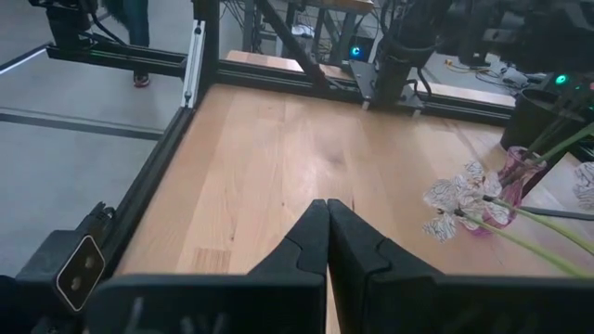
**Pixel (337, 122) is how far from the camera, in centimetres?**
52.6 centimetres

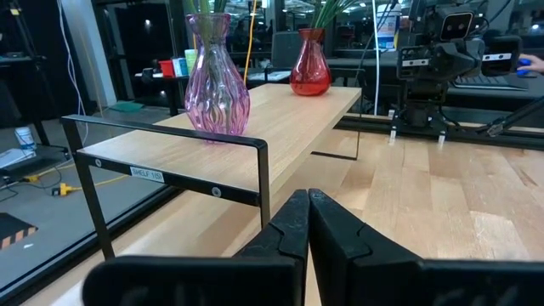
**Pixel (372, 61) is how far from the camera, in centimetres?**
102.2 centimetres

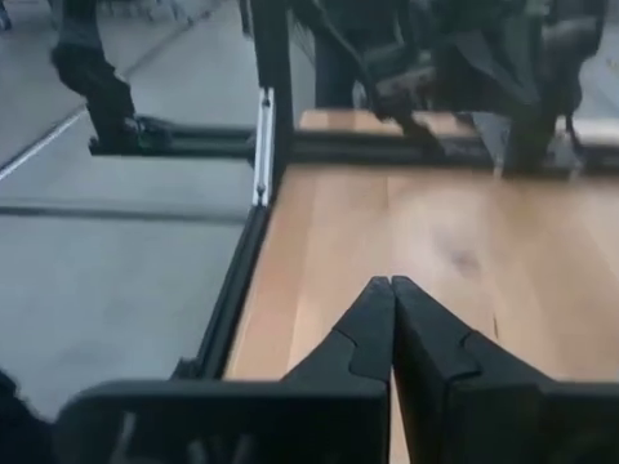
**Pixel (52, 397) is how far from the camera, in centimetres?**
124.1 centimetres

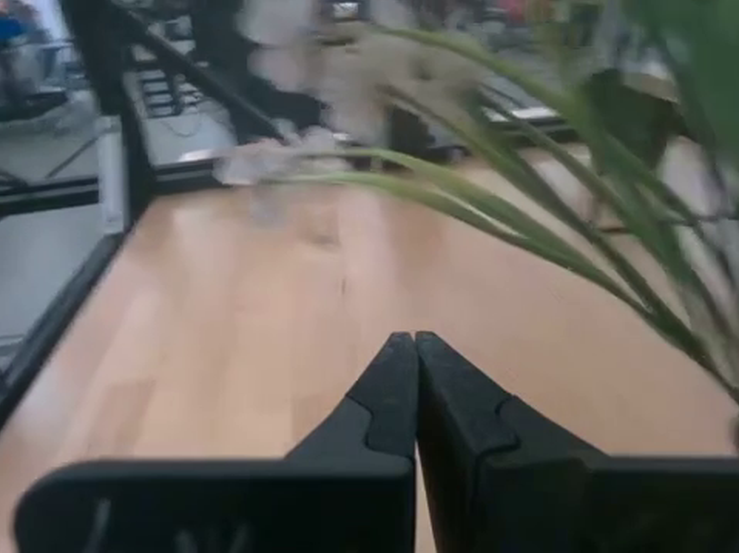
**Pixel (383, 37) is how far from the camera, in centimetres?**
14.4 centimetres

